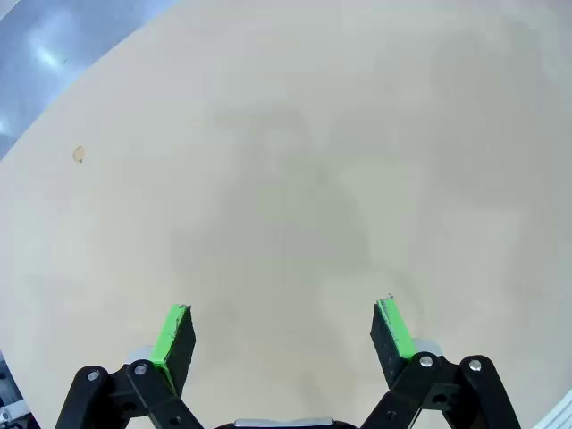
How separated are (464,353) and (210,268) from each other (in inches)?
8.92

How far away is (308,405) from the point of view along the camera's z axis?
0.237 m

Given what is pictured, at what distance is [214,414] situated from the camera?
0.244 m

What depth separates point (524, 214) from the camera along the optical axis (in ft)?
0.776

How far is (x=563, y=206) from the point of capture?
9.12 inches

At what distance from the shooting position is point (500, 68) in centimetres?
25.4

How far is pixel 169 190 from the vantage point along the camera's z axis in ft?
0.889

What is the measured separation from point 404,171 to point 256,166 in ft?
0.403

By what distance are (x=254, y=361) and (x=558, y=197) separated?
32.0cm

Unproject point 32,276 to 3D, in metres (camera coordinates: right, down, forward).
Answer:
(-0.279, 0.063, 0.278)

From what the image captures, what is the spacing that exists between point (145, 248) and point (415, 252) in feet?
0.748

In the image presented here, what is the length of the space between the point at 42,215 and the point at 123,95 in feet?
0.520

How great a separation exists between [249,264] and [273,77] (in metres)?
0.167

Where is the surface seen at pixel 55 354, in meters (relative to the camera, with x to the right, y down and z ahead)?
(-0.246, 0.145, 0.265)

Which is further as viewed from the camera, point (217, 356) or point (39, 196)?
point (39, 196)

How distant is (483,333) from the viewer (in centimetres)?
22.9

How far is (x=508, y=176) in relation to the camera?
0.795 feet

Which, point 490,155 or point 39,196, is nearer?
point 490,155

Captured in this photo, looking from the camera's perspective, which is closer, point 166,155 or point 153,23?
point 166,155

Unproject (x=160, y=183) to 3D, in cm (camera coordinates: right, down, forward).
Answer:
(-11.0, -3.2, 27.3)

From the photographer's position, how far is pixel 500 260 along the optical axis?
9.25 inches
